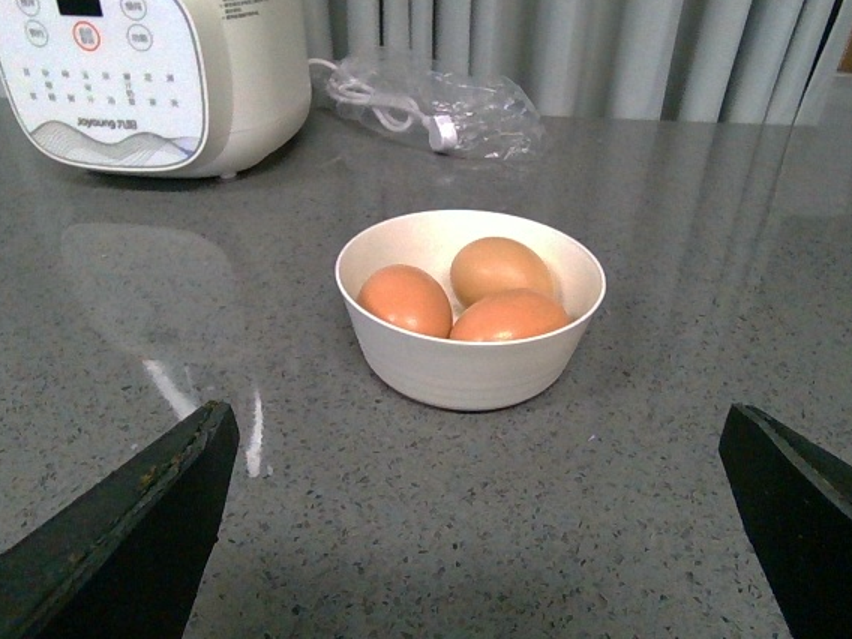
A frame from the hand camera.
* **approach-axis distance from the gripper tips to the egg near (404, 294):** 144 millimetres
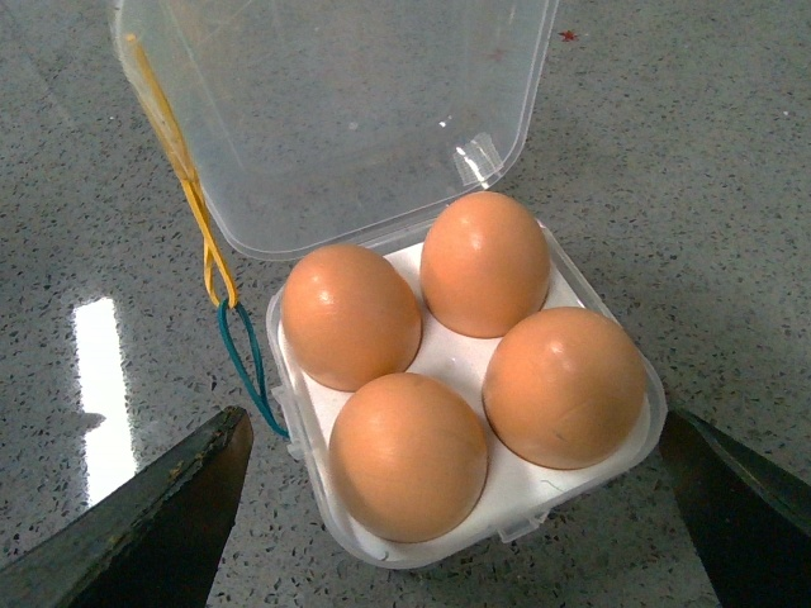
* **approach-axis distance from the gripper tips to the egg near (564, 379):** 21 millimetres
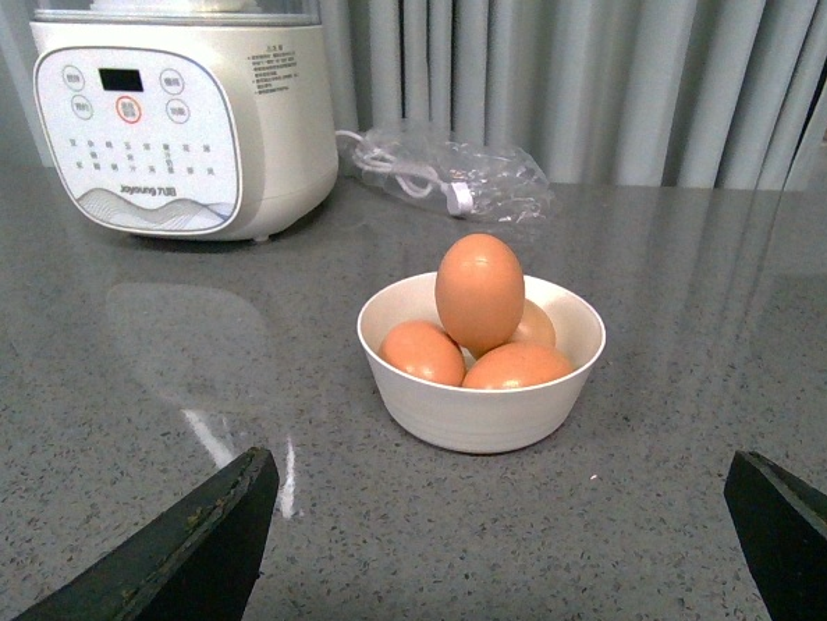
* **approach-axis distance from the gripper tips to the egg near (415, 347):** 148 millimetres
